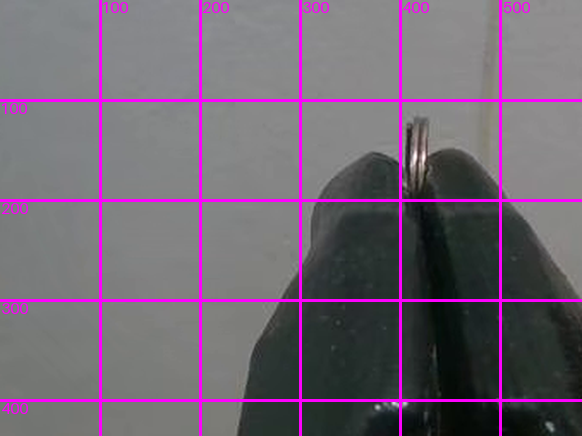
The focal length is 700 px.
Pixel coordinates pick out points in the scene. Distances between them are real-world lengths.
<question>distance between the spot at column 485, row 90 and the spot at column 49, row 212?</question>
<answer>That's roughly 36.3 cm.</answer>
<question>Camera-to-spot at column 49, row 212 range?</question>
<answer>Somewhere near 58.8 cm.</answer>
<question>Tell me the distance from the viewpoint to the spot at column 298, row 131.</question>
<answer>About 50.6 cm.</answer>
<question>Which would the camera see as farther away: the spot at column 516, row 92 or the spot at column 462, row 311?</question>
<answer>The spot at column 516, row 92 is further away.</answer>
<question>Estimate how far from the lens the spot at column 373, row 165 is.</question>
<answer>Estimated at 8.8 cm.</answer>
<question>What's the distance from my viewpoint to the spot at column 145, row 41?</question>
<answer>It's roughly 48.3 cm from the lens.</answer>
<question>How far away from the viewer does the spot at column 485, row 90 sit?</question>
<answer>Roughly 46.2 cm.</answer>
